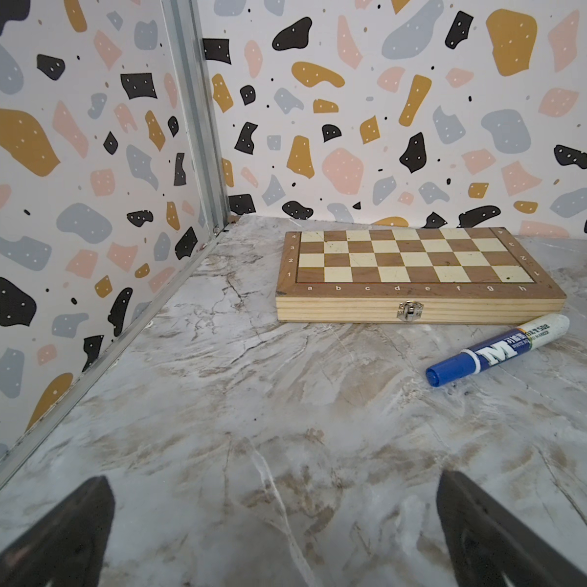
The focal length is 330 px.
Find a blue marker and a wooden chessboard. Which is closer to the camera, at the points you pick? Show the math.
Blue marker: pixel (532, 335), depth ≈ 25.1 cm
Wooden chessboard: pixel (466, 272), depth ≈ 30.0 cm
Compare the depths: 25.1 < 30.0
Closer to the camera: blue marker
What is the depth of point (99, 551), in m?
0.09
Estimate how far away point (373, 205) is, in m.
0.47
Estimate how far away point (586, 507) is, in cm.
17.9
